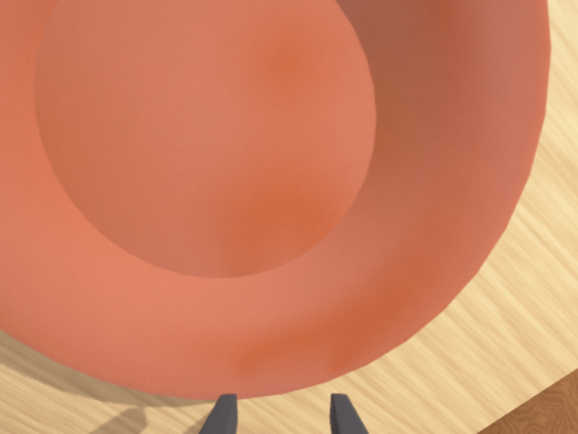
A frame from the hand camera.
closer to camera: the spot at (492, 41) or the plate at (255, 179)? Reply in plain English. Answer: The spot at (492, 41), it seems.
what depth is the spot at (336, 251) at
Reply in plain English. Answer: Close to 11 cm.
Distance of the spot at (468, 280) relative to the plate at (255, 179)? Reply in plain English. Answer: Best guess: 6 cm.
How far into the scene is the spot at (265, 412), counting from the camera? Reply in plain English. Answer: 14 cm, roughly.
How far does the camera sit from the spot at (468, 280)? Reply in plain English. Answer: It's 10 cm away.
how far away is the spot at (74, 290) from the camera in this shot
Reply in plain English. Answer: About 11 cm from the camera.
In this picture, how far from the camera is the spot at (287, 146)? Reply in plain English. Answer: Roughly 10 cm.
Please estimate how far the spot at (336, 251) lies from the spot at (265, 412). Reply in plain English. Answer: That's roughly 8 cm.
